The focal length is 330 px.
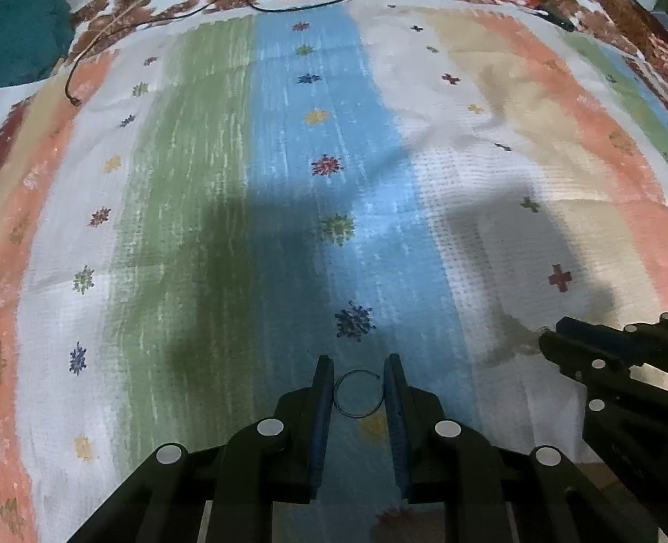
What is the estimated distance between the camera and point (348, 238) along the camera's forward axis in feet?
0.666

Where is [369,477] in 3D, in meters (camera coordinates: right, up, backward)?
(0.017, -0.106, -0.148)

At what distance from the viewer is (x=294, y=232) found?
0.679 feet

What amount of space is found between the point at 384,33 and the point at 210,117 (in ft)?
0.751

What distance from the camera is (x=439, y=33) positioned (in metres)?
0.324

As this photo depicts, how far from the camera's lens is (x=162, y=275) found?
7.68 inches

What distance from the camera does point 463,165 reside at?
0.222m

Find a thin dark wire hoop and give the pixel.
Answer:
(356, 394)

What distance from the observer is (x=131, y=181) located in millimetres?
232

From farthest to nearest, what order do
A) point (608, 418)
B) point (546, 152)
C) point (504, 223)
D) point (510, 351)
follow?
point (546, 152), point (504, 223), point (510, 351), point (608, 418)

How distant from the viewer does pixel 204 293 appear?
190 millimetres

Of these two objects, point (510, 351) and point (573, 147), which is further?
point (573, 147)

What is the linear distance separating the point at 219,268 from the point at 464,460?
174 millimetres

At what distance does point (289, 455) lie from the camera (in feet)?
0.228

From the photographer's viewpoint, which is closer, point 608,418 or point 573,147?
point 608,418

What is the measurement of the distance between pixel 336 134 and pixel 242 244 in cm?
11.3

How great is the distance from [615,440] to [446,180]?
191mm

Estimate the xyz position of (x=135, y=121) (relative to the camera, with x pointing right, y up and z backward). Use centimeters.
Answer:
(-19.9, 15.0, -26.4)
